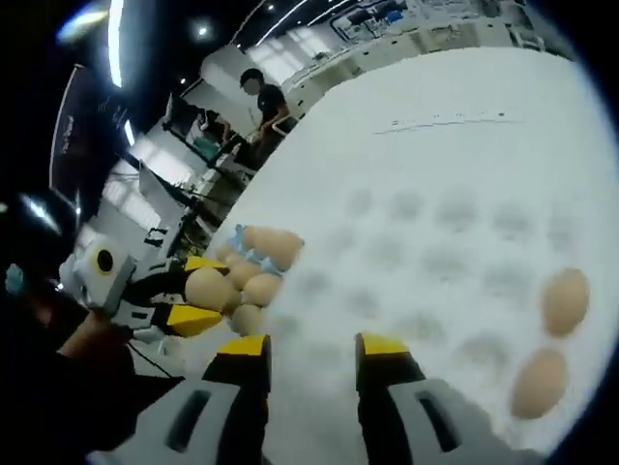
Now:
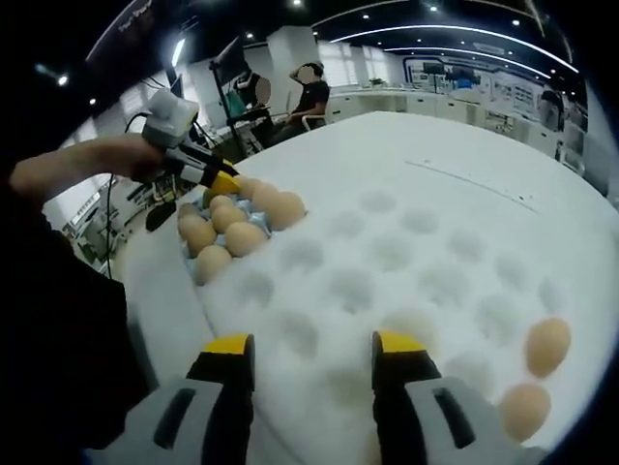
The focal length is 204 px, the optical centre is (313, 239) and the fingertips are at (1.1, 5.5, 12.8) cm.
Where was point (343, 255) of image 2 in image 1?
[346, 271]
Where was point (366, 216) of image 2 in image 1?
[356, 222]
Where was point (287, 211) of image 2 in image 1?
[288, 249]
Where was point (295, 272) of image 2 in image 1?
[312, 303]
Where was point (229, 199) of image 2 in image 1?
[238, 255]
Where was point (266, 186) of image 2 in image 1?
[261, 230]
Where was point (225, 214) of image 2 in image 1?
[240, 274]
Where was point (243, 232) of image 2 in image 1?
[259, 285]
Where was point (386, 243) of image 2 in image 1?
[382, 243]
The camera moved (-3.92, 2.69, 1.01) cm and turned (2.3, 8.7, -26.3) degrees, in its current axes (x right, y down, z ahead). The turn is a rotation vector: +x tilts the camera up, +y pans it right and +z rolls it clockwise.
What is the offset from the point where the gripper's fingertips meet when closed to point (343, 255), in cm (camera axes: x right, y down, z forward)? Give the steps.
In image 1: (346, 271)
Lens distortion: small
With the camera's turn undone = (346, 271) rotated by (-2.3, -8.7, 26.3) degrees = (297, 283)
Disparity in x = 297 - 343 = -46 px
Pixels from centre = 297 - 313 = -16 px
Depth = (focal length * move right - pixels from centre * move ahead) / disparity = (204 * (-3.92) - (-16) * 1.01) / (-46) = (-799.68 - (-16.16)) / (-46) = -783.52 / (-46) = 17.0 cm
Right of the camera = (x - centre x) * depth / focal length = (343 - 313) * 17.0 / 204 = 2.5 cm
Down from the camera = (y - centre y) * depth / focal length = (255 - 239) * 17.0 / 204 = 1.3 cm
From the fingertips = (right, down, depth) - fingertips = (2.5, 1.3, 17.0) - (1.1, 5.5, 12.8) = (1.4, -4.2, 4.2) cm
If I closed now, would that point be between the fingertips? no
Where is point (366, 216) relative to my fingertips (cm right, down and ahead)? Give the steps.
In image 1: (356, 222)
Lens distortion: small
With the camera's turn undone = (356, 222) rotated by (-2.3, -8.7, 26.3) degrees = (327, 244)
Disparity in x = 327 - 366 = -39 px
Pixels from centre = 327 - 313 = 14 px
Depth = (focal length * move right - pixels from centre * move ahead) / disparity = (204 * (-3.92) - 14 * 1.01) / (-39) = (-799.68 - 14.14) / (-39) = -813.82 / (-39) = 20.9 cm
Right of the camera = (x - centre x) * depth / focal length = (366 - 313) * 20.9 / 204 = 5.4 cm
Down from the camera = (y - centre y) * depth / focal length = (216 - 239) * 20.9 / 204 = -2.4 cm
From the fingertips = (right, down, depth) - fingertips = (5.4, -2.4, 20.9) - (1.1, 5.5, 12.8) = (4.3, -7.9, 8.1) cm
If I closed now, would that point be between the fingertips? no
